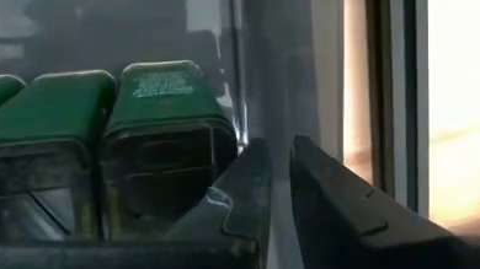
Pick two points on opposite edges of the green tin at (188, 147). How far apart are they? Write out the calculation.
Physical span: about 3.3 cm
Endpoints: (103, 152), (237, 145)
Apparent span = sqrt((237 - 103)^2 + (152 - 145)^2) = 134 px
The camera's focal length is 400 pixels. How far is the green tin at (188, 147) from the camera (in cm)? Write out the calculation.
Distance from the camera = focal length * physical span / apparent span = 400 * 3.3 / 134 = 9.9 cm
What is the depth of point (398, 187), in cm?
20.2
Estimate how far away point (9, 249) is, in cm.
3.5
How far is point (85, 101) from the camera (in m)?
0.126
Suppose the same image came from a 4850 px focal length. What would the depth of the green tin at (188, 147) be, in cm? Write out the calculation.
Distance from the camera = focal length * physical span / apparent span = 4850 * 3.3 / 134 = 119.4 cm
